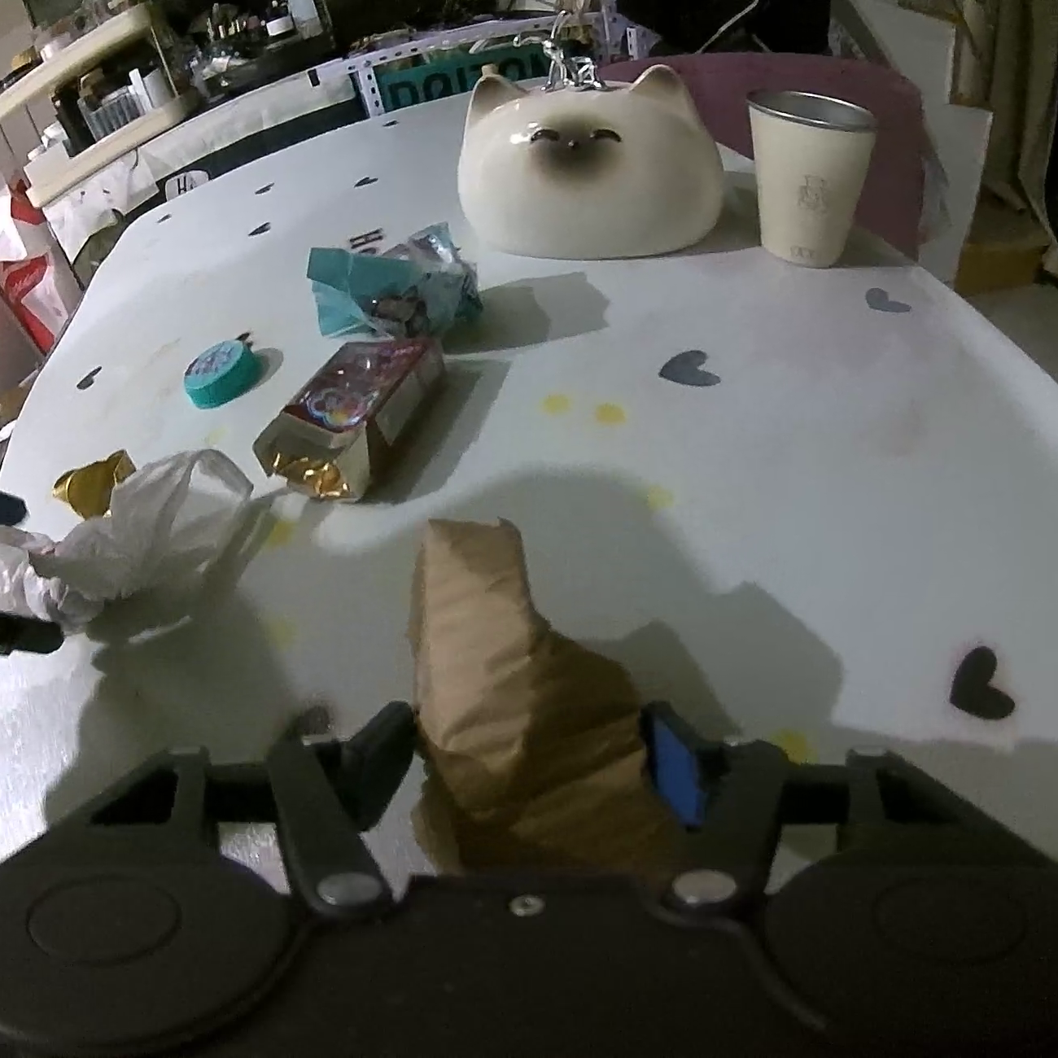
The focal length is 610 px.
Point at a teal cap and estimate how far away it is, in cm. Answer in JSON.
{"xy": [222, 373], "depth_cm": 30.9}
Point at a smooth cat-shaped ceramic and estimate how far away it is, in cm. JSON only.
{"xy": [588, 171], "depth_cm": 29.3}
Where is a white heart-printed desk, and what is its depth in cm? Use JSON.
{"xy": [802, 455], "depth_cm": 23.7}
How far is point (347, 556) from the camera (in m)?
0.239
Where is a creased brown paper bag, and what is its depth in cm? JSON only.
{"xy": [512, 677], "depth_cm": 11.4}
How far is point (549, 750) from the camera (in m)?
0.114
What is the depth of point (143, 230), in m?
0.611
